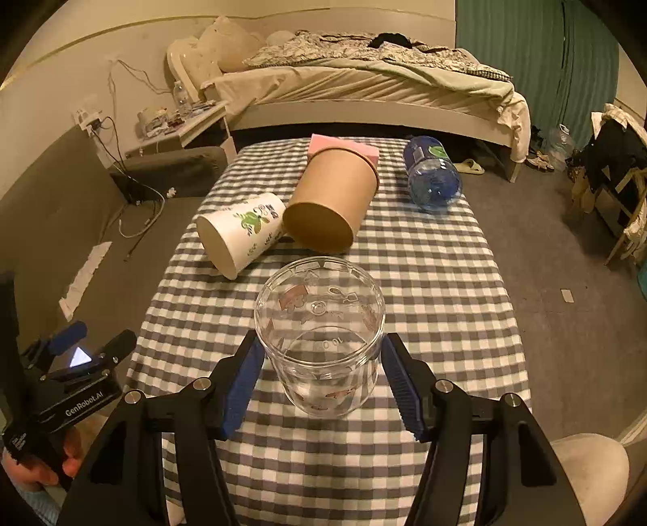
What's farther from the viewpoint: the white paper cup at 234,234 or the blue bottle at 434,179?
The blue bottle

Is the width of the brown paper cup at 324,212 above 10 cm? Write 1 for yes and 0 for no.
0

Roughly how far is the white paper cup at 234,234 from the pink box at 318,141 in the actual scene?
18.8 cm

